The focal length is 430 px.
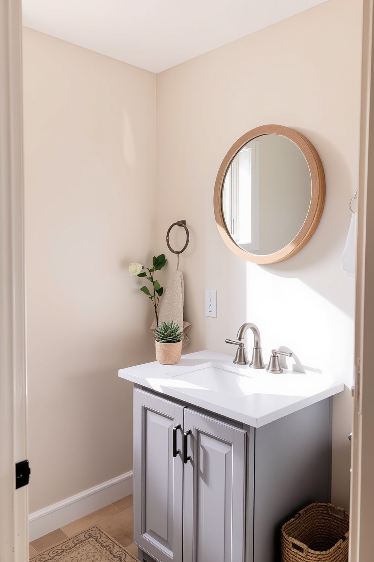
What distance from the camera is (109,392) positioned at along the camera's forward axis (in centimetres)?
241

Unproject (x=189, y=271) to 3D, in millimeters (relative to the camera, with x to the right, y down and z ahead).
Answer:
(12, -51, 2406)

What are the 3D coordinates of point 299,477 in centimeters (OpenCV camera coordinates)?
(43, 75, 165)

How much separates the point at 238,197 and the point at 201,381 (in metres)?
0.89

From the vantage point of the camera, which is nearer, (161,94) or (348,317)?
(348,317)

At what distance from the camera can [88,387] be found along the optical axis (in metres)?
2.32

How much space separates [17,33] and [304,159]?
4.21 feet

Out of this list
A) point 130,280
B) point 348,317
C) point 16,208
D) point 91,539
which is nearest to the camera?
point 16,208

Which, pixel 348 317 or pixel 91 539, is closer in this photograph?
pixel 348 317

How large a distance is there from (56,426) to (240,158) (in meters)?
1.62

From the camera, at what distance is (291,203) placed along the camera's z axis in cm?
188

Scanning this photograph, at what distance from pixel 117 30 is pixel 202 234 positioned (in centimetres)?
105

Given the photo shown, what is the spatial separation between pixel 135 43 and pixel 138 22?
204mm

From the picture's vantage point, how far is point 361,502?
2.43 ft

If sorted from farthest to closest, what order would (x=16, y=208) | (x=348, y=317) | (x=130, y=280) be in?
(x=130, y=280) > (x=348, y=317) > (x=16, y=208)

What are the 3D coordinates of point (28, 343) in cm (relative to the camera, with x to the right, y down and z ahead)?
(-76, 30, 207)

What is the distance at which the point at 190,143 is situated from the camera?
2.35 metres

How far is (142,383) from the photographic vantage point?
73.0 inches

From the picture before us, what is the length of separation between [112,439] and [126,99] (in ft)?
6.22

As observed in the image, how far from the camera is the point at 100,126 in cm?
229

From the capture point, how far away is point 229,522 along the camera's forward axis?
153 centimetres

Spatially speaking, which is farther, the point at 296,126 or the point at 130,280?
the point at 130,280

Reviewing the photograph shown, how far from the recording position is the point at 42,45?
6.73 feet
